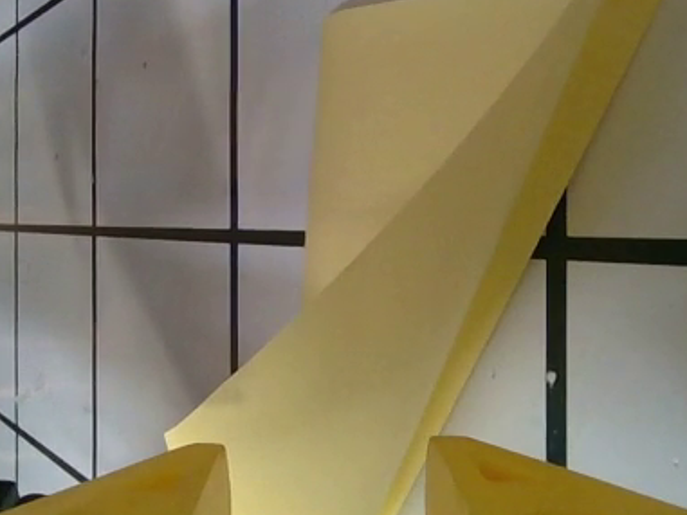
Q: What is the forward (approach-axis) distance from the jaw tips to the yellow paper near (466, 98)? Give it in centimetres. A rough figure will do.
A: approx. 6 cm
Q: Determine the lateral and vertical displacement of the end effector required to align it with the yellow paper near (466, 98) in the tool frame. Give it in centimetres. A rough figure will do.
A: 3 cm to the right and 3 cm up
